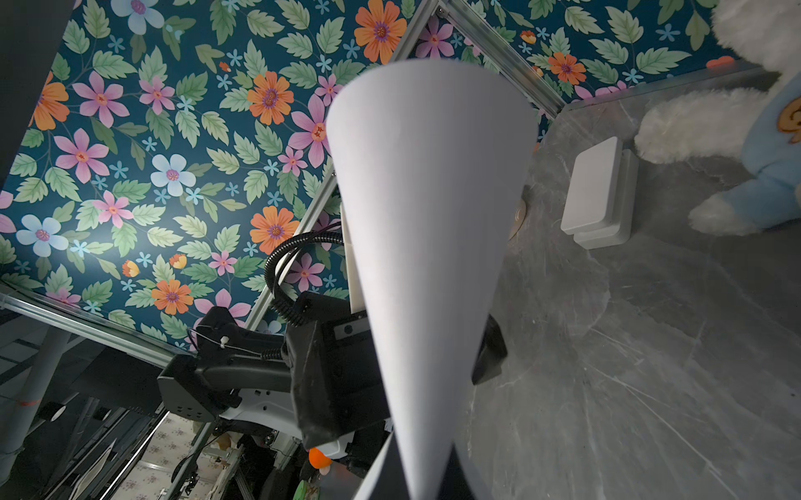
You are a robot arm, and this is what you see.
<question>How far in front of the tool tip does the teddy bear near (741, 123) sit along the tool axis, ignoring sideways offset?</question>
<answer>232 millimeters</answer>
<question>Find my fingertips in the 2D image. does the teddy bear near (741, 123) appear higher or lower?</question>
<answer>higher</answer>
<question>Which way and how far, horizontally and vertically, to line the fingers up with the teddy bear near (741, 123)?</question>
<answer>317 millimeters right, then 64 millimeters up</answer>
